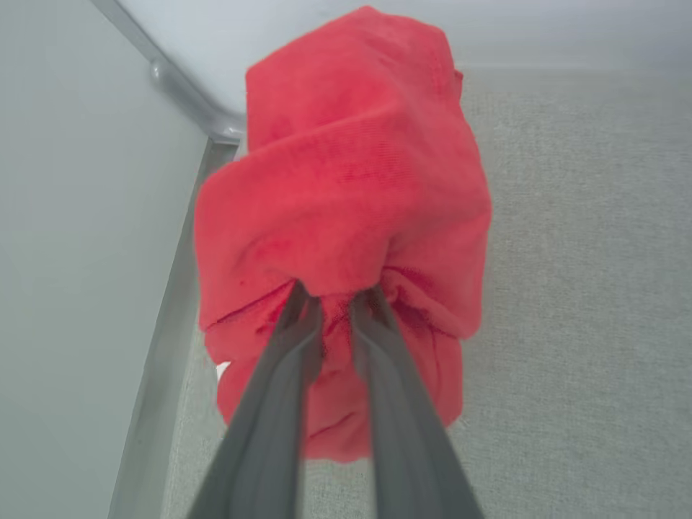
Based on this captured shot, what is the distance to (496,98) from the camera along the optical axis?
0.30 meters

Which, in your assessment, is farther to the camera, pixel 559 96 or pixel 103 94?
pixel 103 94

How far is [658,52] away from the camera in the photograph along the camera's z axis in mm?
380

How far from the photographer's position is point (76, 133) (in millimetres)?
444

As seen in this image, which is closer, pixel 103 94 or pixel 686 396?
pixel 686 396

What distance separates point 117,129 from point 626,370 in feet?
2.08

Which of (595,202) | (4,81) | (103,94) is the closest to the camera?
(595,202)

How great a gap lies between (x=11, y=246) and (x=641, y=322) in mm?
616

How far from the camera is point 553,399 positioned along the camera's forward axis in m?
0.23

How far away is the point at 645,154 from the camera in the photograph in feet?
0.84

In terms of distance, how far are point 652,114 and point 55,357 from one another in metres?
0.72

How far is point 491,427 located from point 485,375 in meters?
0.03

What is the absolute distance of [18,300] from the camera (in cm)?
41.9

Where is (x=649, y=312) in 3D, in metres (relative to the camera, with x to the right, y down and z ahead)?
(0.202, 0.036, 0.225)

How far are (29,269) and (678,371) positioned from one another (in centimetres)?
63.9

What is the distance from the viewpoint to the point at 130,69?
19.31 inches

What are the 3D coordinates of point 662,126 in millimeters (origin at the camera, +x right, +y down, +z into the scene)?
(252, -106, 262)

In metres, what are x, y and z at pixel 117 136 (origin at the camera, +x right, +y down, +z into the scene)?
(-0.329, -0.177, 0.500)

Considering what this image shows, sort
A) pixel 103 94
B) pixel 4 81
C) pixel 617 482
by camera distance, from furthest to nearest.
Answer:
1. pixel 103 94
2. pixel 4 81
3. pixel 617 482

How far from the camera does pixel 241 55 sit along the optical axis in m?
0.54

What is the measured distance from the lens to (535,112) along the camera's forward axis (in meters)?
0.29

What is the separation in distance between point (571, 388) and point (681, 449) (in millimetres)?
71

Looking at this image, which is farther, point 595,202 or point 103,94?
point 103,94
